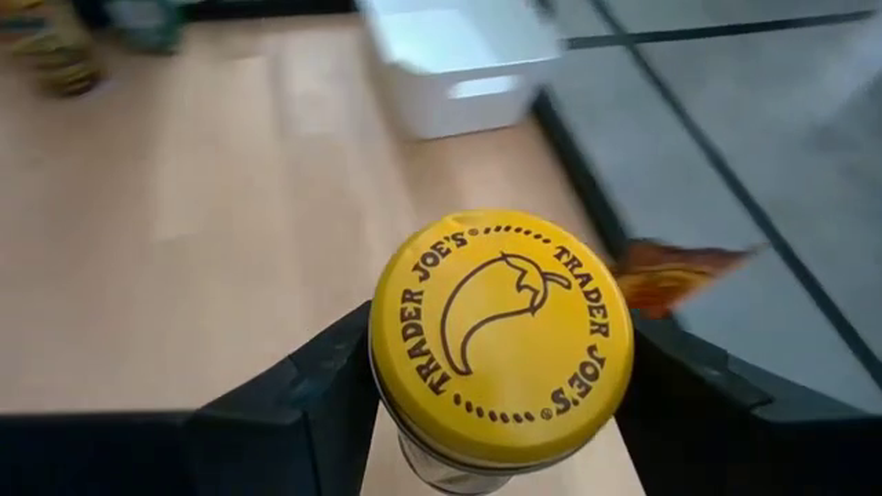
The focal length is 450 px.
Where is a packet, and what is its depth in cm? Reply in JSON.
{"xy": [677, 276], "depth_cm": 26.1}
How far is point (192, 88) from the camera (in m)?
0.399
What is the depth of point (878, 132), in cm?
190.6
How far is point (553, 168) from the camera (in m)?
0.409
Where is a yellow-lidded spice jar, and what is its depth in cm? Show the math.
Location: (502, 338)
Edges: (443, 216), (552, 465)
Size in the image = sqrt((552 - 443)^2 + (465 - 216)^2) = 272 px
Real size: about 4.7 cm
Depth = focal length * real size / size in the image = 450 * 4.7 / 272 = 7.8 cm
